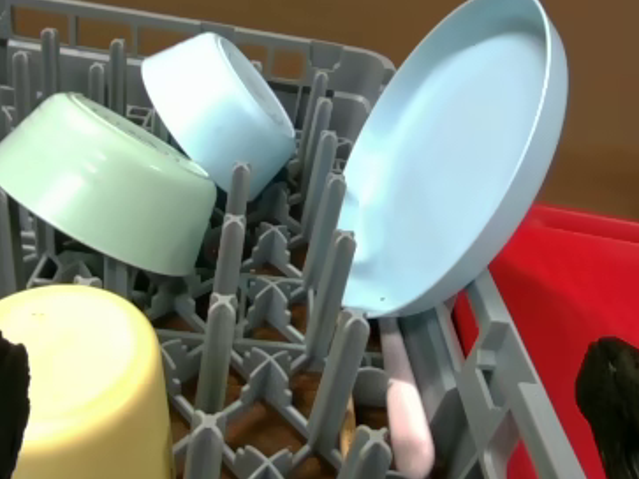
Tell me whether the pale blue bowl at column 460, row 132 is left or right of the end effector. right
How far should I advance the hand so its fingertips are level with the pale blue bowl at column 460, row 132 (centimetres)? 22.3
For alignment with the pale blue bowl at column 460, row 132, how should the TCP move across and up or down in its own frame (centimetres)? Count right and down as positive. (8.5, 5.0)
